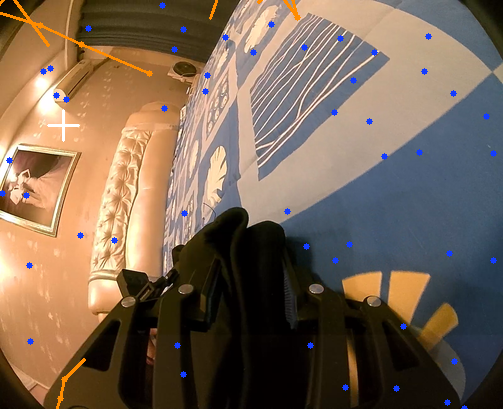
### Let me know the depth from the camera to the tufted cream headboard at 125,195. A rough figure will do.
Approximately 120 centimetres

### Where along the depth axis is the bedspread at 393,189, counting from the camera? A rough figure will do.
Approximately 7 centimetres

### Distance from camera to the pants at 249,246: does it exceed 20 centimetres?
Nope

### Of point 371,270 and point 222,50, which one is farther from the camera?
Point 222,50

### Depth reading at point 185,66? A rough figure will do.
Approximately 211 centimetres

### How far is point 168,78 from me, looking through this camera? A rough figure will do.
Approximately 210 centimetres

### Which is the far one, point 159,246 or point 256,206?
Point 159,246

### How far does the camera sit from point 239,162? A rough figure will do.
Approximately 24 centimetres

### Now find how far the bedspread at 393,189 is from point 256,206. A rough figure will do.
Approximately 13 centimetres

